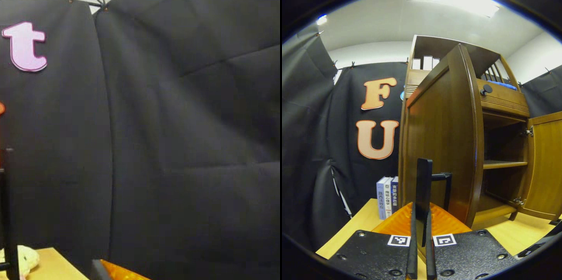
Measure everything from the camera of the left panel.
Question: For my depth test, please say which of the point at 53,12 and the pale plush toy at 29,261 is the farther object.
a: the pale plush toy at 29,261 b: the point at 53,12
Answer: b

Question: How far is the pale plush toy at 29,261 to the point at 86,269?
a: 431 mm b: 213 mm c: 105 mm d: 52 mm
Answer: a

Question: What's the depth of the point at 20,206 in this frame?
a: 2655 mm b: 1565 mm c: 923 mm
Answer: c

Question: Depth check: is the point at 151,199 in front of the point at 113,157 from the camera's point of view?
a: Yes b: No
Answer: a

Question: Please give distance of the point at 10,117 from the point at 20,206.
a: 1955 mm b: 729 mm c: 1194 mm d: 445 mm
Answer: d

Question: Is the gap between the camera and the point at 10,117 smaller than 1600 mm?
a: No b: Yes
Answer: b

